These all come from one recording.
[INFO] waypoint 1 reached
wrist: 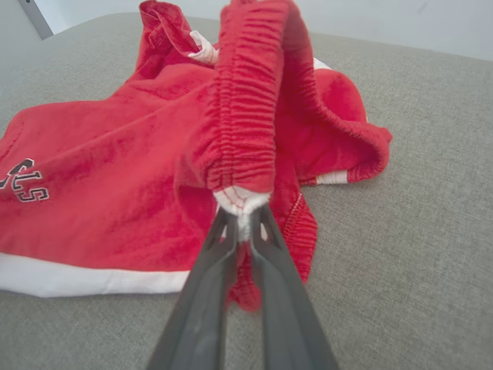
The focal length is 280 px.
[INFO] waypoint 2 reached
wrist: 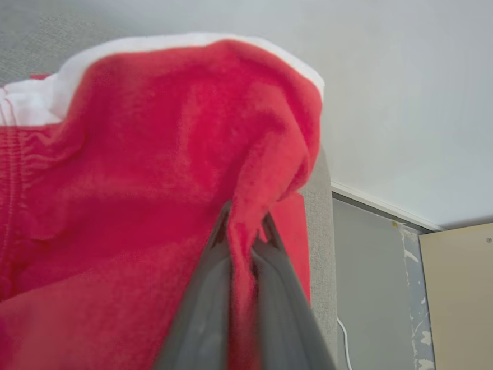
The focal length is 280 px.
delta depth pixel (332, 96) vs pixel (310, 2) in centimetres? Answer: 11.3 cm
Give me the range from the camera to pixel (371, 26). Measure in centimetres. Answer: 34.8 cm
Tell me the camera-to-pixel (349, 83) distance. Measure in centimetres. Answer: 42.2 cm
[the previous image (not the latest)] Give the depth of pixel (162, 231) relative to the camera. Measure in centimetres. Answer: 14.9 cm
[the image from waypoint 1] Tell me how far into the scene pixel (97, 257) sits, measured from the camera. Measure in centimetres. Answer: 15.1 cm
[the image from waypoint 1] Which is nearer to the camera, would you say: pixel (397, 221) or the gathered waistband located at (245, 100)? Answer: the gathered waistband located at (245, 100)
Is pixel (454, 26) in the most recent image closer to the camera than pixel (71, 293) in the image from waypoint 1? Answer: no
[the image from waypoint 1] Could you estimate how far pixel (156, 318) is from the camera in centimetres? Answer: 13.6 cm
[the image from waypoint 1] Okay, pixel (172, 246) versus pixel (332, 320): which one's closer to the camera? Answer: pixel (332, 320)
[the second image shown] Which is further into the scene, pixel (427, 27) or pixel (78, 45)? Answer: pixel (427, 27)
